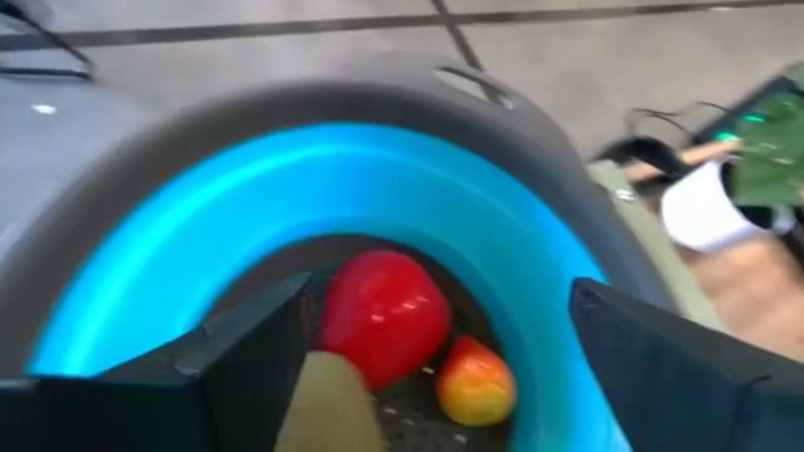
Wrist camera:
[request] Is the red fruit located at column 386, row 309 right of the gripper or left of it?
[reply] Left
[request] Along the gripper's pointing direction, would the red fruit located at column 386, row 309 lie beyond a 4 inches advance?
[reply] No
